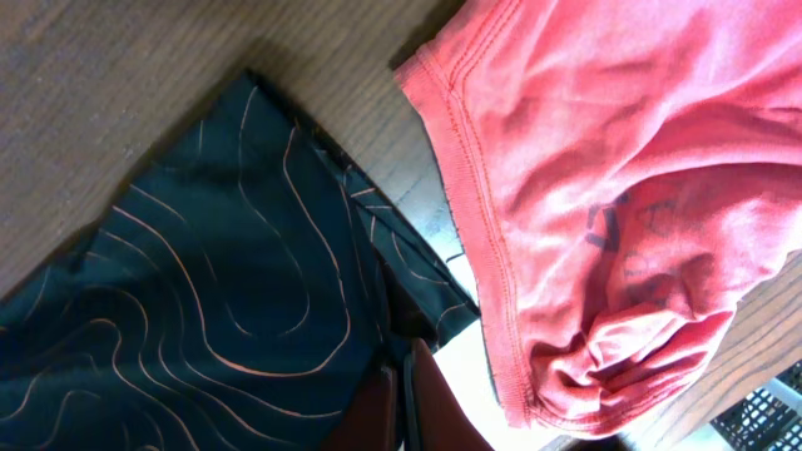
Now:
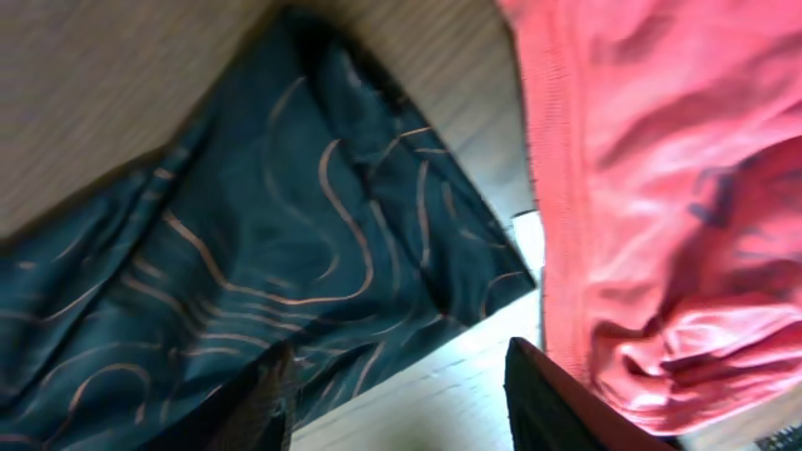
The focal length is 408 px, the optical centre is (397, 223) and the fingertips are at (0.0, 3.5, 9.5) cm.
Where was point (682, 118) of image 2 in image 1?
[560, 171]
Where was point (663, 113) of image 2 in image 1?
[546, 168]
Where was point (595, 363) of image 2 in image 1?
[535, 381]
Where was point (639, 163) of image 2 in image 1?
[536, 208]
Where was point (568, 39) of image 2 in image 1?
[463, 119]
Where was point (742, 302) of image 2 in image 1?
[637, 312]
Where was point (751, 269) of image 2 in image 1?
[639, 284]
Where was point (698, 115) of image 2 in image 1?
[572, 168]
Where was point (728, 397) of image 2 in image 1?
[648, 396]
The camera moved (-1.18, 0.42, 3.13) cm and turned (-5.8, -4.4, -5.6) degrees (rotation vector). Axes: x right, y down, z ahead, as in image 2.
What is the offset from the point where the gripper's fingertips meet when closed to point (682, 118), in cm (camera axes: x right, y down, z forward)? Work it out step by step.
Match in image 1: (560, 171)
Lens distortion: small
Corrected for the turn = (560, 171) rotated by (5.8, 4.4, 5.6) degrees = (607, 144)
Disparity in x = 607 − 682 = -75 px
Pixels from centre = 607 − 397 = 210 px
Depth = (focal length × move right − pixels from centre × move ahead) / disparity = (408 × (-1.18) − 210 × 3.13) / (-75) = (-481.44 − 657.3) / (-75) = -1138.74 / (-75) = 15.2 cm
Right of the camera ≈ 10.8 cm
Down from the camera ≈ -4.0 cm
From the fingertips = (right, down, depth) − fingertips = (10.8, -4.0, 15.2) − (0.0, 3.5, 9.5) = (10.8, -7.5, 5.7) cm
Is that point where the fingertips would close? no
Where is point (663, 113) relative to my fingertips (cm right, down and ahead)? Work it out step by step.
Match in image 1: (546, 168)
Lens distortion: small
Corrected for the turn = (546, 168) rotated by (5.8, 4.4, 5.6) degrees = (593, 140)
Disparity in x = 593 − 663 = -70 px
Pixels from centre = 593 − 397 = 196 px
Depth = (focal length × move right − pixels from centre × move ahead) / disparity = (408 × (-1.18) − 196 × 3.13) / (-70) = (-481.44 − 613.48) / (-70) = -1094.92 / (-70) = 15.6 cm
Right of the camera ≈ 10.3 cm
Down from the camera ≈ -4.3 cm
From the fingertips = (right, down, depth) − fingertips = (10.3, -4.3, 15.6) − (0.0, 3.5, 9.5) = (10.3, -7.8, 6.1) cm
Is that point where the fingertips would close? no
